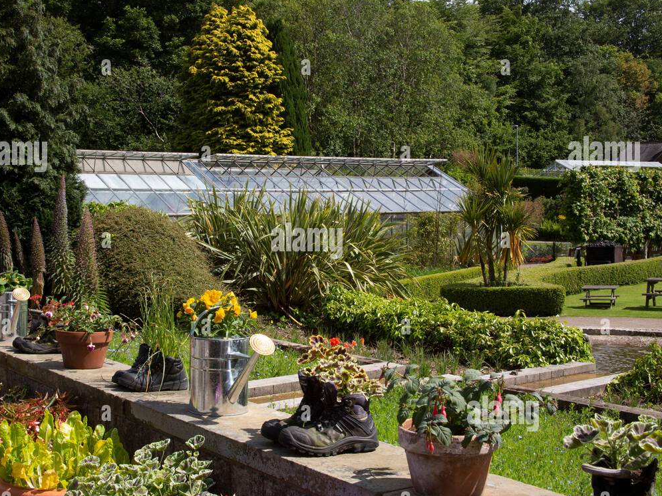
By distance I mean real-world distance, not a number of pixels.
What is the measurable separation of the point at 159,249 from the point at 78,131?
24.1m

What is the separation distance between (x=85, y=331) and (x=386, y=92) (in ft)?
94.7

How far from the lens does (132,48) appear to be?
107 ft

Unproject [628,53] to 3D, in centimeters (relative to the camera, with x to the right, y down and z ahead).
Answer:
(2134, -1395, 5562)

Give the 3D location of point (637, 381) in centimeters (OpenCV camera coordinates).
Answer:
(253, 110, 631)

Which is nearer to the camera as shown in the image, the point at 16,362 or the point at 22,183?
the point at 16,362

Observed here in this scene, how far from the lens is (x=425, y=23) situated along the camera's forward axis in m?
33.6

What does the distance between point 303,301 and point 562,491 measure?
6.47m

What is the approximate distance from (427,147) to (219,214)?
24.5 m

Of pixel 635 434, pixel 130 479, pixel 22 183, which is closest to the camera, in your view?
pixel 635 434

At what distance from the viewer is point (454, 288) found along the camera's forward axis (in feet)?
47.1

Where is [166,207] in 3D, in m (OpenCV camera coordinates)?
(-3.42, -0.84, 15.70)

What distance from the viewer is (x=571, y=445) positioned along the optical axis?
234 centimetres

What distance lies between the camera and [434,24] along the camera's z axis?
3403 centimetres

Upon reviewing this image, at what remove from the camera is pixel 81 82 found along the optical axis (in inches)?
417

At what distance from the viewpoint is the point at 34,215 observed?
30.8 ft

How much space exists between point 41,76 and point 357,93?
2387cm

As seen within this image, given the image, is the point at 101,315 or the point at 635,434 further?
the point at 101,315

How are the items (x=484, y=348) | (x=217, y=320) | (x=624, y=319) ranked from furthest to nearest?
1. (x=624, y=319)
2. (x=484, y=348)
3. (x=217, y=320)

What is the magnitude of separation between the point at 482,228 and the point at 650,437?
1182 cm

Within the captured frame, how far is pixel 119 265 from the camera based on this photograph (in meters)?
8.05

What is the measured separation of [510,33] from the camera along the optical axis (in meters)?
47.6

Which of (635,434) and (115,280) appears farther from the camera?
(115,280)
